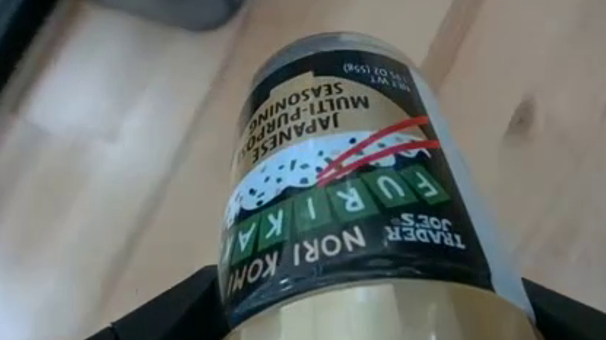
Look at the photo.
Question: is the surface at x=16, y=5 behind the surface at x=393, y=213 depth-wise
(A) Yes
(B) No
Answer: (A) Yes

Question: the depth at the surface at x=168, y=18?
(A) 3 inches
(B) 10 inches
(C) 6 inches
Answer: (B) 10 inches

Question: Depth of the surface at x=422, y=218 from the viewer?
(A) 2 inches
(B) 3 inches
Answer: (B) 3 inches

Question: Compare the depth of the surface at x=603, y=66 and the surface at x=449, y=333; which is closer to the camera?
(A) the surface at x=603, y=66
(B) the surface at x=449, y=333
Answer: (B) the surface at x=449, y=333

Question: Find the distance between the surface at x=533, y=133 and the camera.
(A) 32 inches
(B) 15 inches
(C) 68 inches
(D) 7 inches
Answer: (D) 7 inches

